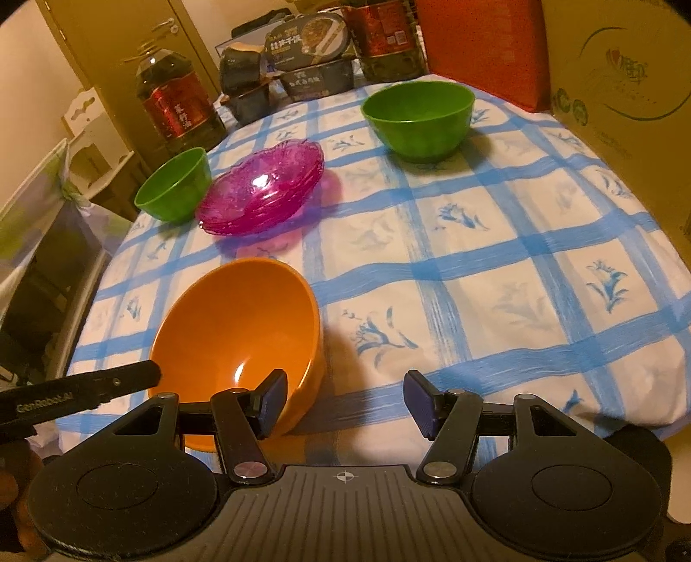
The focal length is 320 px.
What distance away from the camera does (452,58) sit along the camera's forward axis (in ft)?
1.65

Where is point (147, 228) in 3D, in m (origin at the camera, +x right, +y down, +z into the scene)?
(-0.378, -0.137, 0.534)

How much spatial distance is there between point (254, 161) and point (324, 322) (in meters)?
0.30

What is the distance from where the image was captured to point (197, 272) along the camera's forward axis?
394 mm

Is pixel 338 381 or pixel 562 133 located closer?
pixel 338 381

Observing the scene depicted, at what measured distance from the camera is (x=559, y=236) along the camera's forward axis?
0.26 meters

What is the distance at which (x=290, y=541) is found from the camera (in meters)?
0.04

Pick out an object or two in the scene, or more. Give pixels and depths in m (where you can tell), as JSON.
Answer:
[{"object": "big cardboard box", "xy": [626, 108]}, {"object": "blue-checked table", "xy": [518, 259], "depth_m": 0.265}, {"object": "orange bowl", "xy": [237, 320], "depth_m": 0.243}]

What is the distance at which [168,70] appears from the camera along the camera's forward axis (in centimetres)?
50.8

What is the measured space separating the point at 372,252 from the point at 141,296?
339 mm

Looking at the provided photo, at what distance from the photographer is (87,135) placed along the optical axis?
112.4 centimetres

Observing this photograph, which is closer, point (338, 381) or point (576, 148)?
point (338, 381)

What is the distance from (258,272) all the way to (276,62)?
65.7 centimetres

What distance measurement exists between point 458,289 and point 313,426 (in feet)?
0.54

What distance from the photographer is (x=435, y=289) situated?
0.27 metres

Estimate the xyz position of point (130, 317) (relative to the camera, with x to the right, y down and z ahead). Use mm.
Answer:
(-304, 26, 391)

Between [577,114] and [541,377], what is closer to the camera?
[541,377]

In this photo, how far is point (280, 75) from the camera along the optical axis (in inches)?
24.60
